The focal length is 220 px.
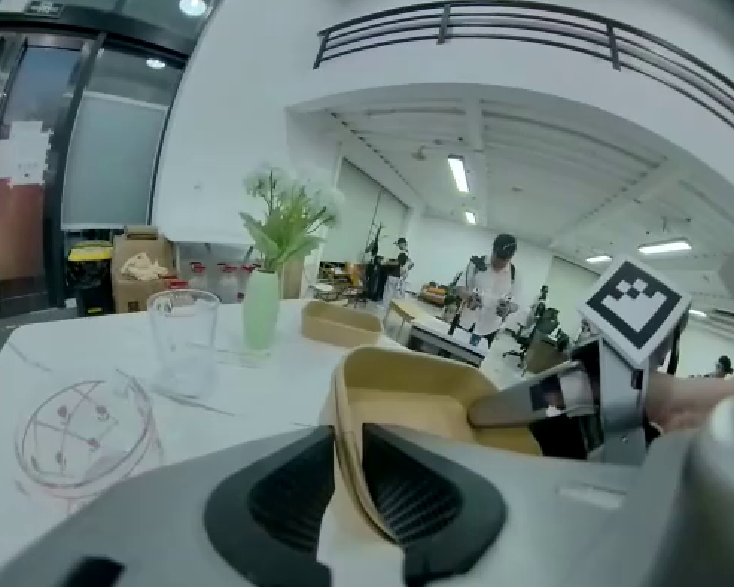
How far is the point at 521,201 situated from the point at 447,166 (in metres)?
1.579

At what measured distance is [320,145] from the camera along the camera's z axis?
2894 mm

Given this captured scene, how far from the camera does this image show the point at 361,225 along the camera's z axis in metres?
4.514

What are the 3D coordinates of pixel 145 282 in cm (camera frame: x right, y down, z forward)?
(-143.0, -11.1, 107.4)

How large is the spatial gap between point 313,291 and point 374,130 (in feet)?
8.748

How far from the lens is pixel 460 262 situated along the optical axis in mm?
5255

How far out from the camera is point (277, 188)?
285 mm

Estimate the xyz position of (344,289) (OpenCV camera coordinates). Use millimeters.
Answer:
(-422, -76, 4282)

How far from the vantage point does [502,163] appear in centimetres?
279.9

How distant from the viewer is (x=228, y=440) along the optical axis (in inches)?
6.40

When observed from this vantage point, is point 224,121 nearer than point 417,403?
No

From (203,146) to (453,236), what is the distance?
5.099m

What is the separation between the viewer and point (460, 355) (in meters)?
1.563

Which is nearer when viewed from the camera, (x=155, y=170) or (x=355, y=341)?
(x=355, y=341)

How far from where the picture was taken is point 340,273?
12.691 feet

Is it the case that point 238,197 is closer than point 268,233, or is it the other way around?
point 268,233

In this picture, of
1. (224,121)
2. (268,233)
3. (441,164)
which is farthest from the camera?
(441,164)

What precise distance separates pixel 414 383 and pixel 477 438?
3.30 inches

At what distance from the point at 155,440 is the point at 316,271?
3.609 metres

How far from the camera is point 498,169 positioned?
300.7 centimetres

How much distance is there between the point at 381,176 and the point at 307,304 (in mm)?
4551

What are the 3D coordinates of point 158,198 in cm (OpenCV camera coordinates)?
(-185.3, -92.3, 150.0)

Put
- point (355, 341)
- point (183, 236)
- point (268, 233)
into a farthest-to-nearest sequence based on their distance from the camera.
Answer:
point (183, 236) > point (355, 341) > point (268, 233)
